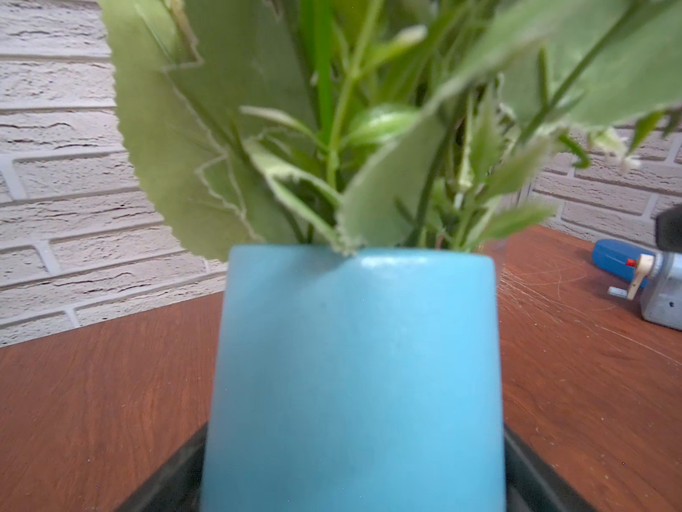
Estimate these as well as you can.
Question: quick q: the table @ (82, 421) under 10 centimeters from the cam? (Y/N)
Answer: N

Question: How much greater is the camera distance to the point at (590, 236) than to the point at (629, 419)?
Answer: 33.7 centimeters

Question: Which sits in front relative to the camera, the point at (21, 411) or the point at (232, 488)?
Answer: the point at (232, 488)

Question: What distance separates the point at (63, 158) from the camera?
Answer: 35.8 centimeters

